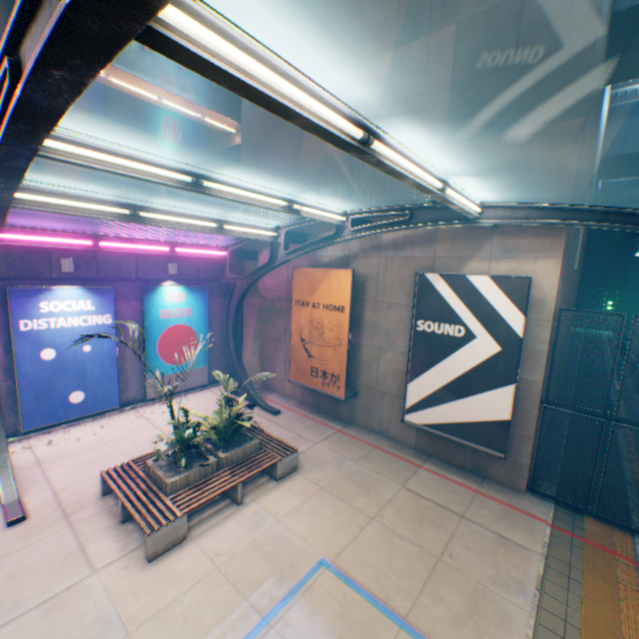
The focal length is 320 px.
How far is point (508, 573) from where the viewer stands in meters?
6.01

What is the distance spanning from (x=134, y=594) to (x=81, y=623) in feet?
2.32

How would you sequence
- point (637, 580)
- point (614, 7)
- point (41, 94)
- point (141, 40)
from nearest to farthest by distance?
point (141, 40), point (41, 94), point (637, 580), point (614, 7)

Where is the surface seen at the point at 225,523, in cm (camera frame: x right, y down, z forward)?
(-203, 439, 686)

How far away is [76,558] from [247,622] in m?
3.50

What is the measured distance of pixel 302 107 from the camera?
9.00 ft

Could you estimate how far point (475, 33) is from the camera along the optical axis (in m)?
8.11

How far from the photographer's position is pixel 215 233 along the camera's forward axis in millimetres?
9172

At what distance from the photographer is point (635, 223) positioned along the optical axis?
5500mm

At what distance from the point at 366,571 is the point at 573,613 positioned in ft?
11.3

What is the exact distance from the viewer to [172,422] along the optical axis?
6.96 meters

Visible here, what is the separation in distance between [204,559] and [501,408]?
717 cm

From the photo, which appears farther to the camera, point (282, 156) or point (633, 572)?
point (282, 156)

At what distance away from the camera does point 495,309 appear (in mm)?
7590

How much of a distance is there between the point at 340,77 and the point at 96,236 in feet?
31.6

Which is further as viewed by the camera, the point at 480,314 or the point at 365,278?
the point at 365,278

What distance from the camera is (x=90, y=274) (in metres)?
10.4

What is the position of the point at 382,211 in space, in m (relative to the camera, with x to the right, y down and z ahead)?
(1.69, -2.90, 8.54)

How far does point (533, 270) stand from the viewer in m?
7.76

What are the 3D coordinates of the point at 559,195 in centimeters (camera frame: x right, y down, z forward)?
(550, -285, 732)

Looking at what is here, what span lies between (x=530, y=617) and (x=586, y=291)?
53781 millimetres

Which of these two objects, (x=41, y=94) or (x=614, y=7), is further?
(x=614, y=7)

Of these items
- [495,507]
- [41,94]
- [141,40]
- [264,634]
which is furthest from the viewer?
[495,507]
